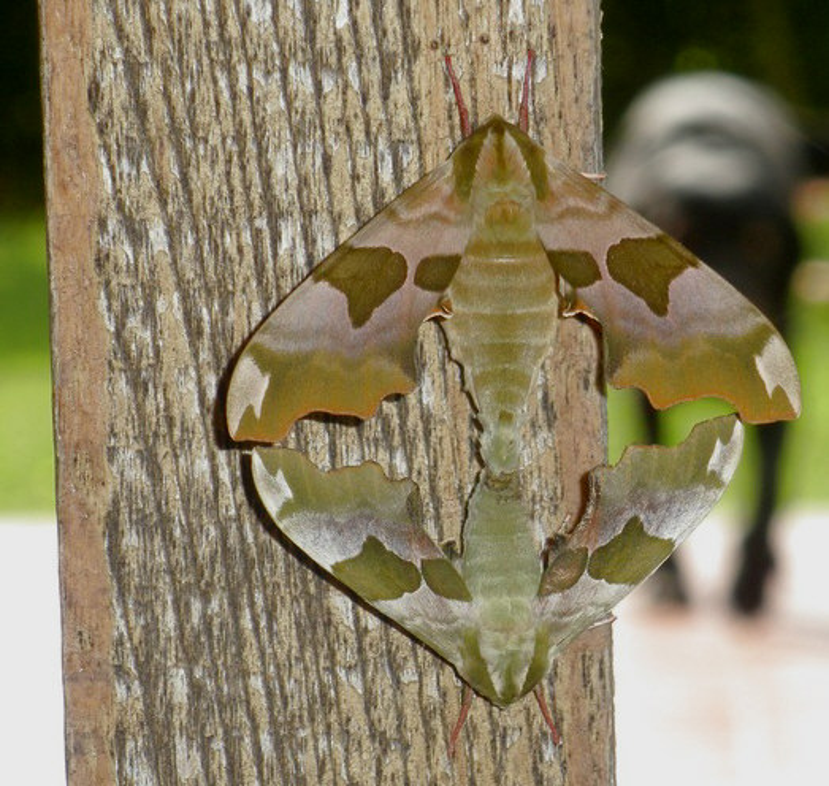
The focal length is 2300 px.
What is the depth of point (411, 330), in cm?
24.6
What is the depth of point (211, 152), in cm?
25.1
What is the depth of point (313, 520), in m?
0.25
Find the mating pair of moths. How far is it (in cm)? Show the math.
Location: (503, 335)
Opposite edges: (398, 620), (603, 192)
Size in pixels = sqrt((603 - 398)^2 + (620 - 192)^2) = 475 px
Actual size: about 5.1 cm
Distance = focal length * actual size / size in pixels = 2300 * 5.1 / 475 = 24.7 cm
